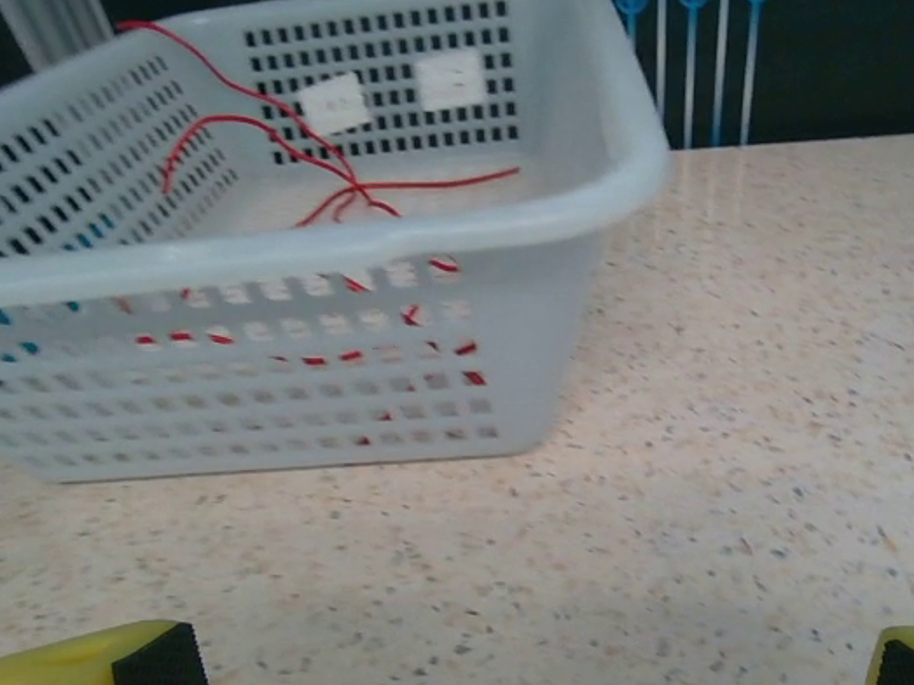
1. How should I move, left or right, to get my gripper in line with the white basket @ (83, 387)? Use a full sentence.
To reach the white basket, the hand has to go left.
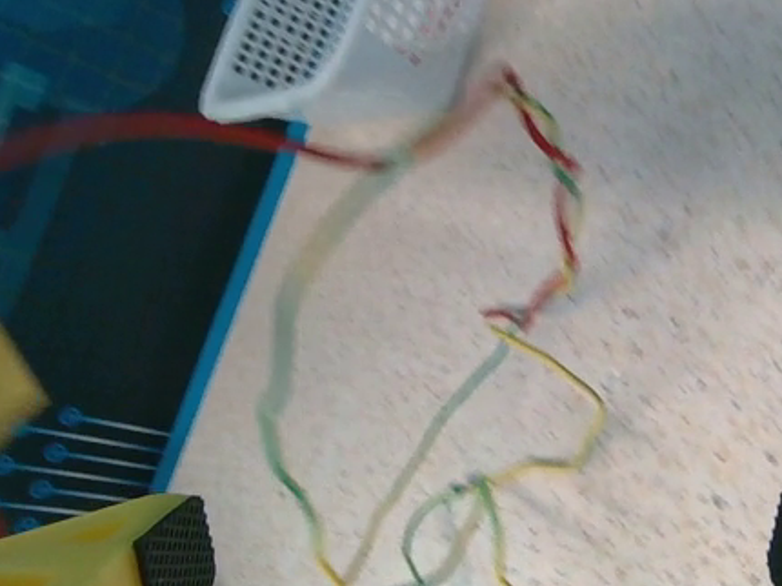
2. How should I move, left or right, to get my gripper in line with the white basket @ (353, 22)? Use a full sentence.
To reach the white basket @ (353, 22), the hand has to go left.
